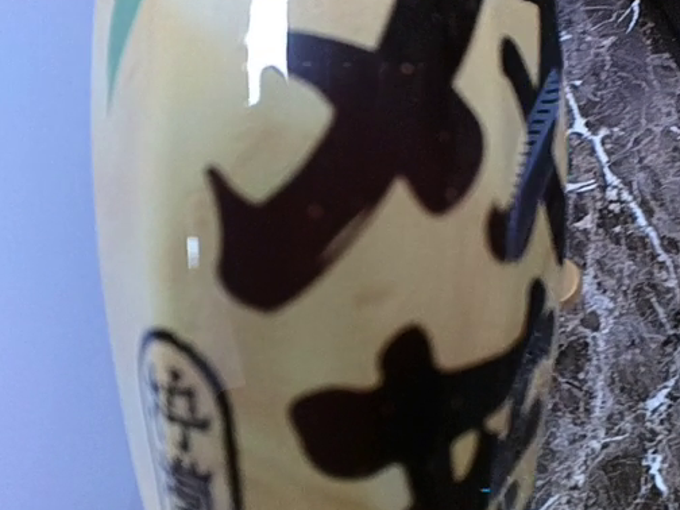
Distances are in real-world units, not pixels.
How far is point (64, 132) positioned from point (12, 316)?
305mm

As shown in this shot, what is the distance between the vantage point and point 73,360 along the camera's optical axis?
57.5cm

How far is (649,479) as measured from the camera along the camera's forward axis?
22.6 cm

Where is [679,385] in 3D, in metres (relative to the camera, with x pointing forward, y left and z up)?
(0.239, -0.223, -0.084)

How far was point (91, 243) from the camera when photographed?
2.089 feet

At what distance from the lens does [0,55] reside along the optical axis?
0.56m

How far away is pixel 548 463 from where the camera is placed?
0.922 ft

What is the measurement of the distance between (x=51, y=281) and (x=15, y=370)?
0.462 feet

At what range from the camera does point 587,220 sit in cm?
34.1

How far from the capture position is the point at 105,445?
0.57 metres

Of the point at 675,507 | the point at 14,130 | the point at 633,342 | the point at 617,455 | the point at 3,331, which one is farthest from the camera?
the point at 14,130

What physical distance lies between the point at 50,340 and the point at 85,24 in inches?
22.38

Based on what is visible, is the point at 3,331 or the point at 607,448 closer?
the point at 607,448

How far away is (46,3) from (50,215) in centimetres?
41.5

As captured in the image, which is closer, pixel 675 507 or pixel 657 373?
pixel 675 507

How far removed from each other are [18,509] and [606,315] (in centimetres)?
71.2

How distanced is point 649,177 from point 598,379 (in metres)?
0.17

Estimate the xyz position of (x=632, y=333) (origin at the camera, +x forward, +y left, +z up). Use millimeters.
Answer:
(279, -206, -54)

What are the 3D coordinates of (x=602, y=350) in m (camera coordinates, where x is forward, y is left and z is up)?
(0.291, -0.189, -0.067)

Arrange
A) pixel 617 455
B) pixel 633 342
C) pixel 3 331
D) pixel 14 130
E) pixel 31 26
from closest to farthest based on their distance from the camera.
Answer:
pixel 617 455 < pixel 633 342 < pixel 3 331 < pixel 14 130 < pixel 31 26

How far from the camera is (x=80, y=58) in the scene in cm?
67.8

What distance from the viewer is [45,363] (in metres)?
0.54

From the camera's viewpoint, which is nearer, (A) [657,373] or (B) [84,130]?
(A) [657,373]
